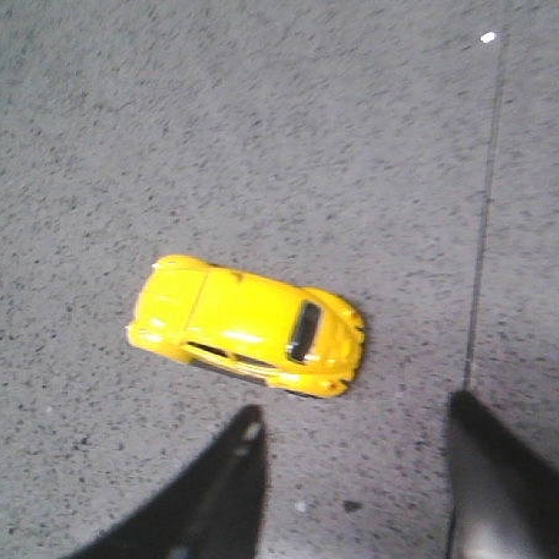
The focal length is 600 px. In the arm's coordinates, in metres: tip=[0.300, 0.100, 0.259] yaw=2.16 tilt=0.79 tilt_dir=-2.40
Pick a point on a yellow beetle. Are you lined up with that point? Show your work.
Yellow beetle: at (274, 333)
Where the gripper would land if it went straight down: (420, 499)
Offset right in the image ≈ -0.053 m
Offset up in the image ≈ 0.063 m
Image right, in the arm's axes = (cos(yaw), sin(yaw)) = (cos(2.16), sin(2.16)) = (-0.556, 0.831)
Image up, in the arm's axes = (-sin(yaw), cos(yaw)) = (-0.831, -0.556)
Move = offset right · image right + offset up · image up = -0.053 · (-0.556, 0.831) + 0.063 · (-0.831, -0.556) = (-0.023, -0.079) m
New position = tip + move = (0.300, 0.100) + (-0.023, -0.079) = (0.277, 0.021) m
Distance to move = √((-0.023)² + (-0.079)²) = 0.082 m
Lined up (within 0.02 m)? 0.082 ≥ 0.02, so no
